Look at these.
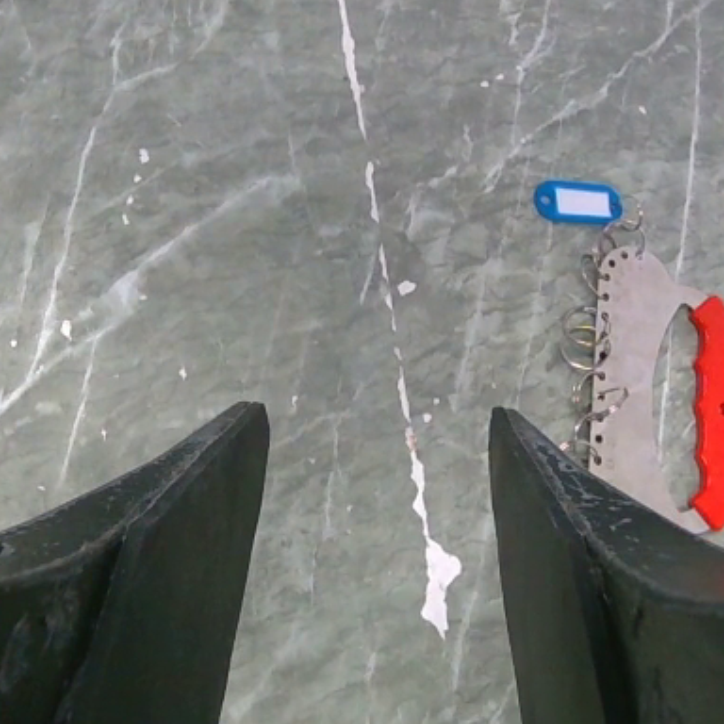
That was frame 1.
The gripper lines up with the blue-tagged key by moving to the right.
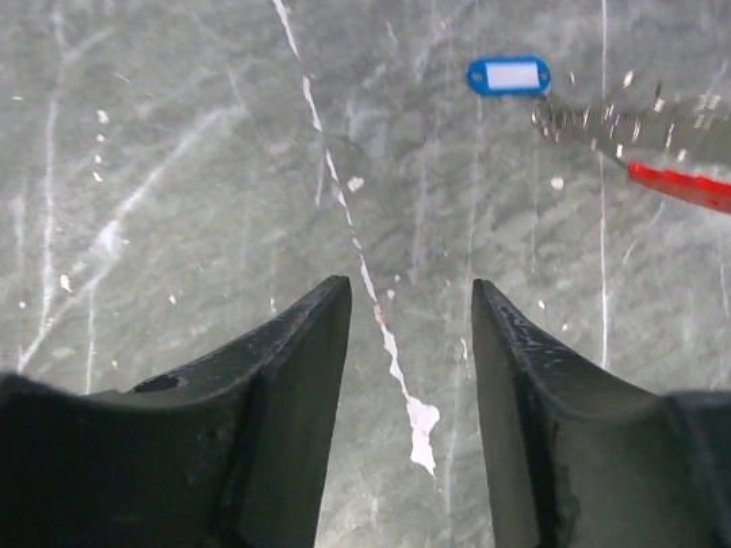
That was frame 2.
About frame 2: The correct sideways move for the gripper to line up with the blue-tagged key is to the right.
